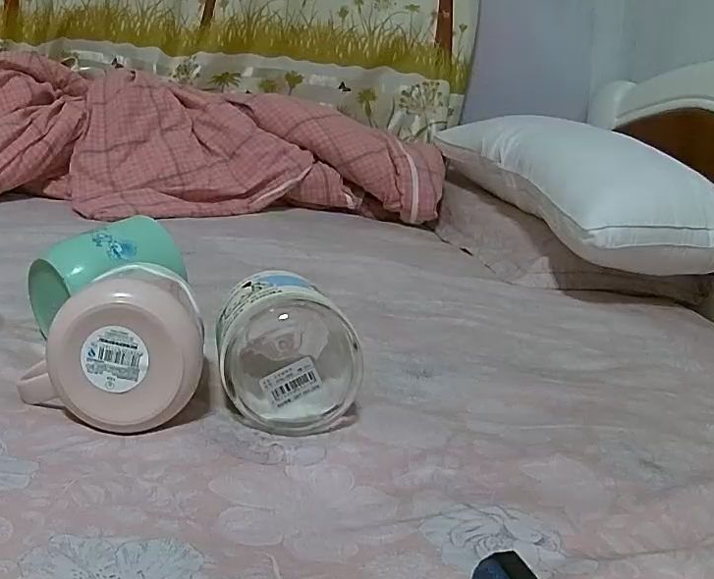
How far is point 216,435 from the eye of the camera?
0.983ft

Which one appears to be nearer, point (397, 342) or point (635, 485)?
point (635, 485)

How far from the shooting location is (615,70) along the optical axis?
144.8 cm

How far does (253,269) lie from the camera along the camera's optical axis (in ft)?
2.22

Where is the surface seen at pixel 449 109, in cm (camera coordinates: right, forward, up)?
(22.4, 134.2, 41.4)

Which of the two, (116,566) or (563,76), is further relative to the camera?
(563,76)

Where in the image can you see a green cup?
(109, 263)

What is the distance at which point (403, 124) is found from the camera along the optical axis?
1332mm

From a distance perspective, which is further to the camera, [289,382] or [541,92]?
[541,92]

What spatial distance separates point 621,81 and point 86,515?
1.58 meters

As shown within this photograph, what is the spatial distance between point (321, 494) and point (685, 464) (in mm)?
273

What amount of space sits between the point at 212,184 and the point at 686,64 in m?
1.11

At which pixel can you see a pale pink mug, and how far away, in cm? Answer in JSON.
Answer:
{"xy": [124, 361], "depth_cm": 28.2}

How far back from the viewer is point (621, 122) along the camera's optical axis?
135.5cm

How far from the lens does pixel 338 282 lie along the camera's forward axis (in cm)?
67.8

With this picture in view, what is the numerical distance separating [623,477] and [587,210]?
20.74 inches

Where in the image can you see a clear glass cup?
(288, 356)

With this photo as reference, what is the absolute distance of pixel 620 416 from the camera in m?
0.44

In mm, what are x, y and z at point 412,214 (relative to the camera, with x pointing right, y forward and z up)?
(112, 1183, 148)

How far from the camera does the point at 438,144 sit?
1.30m
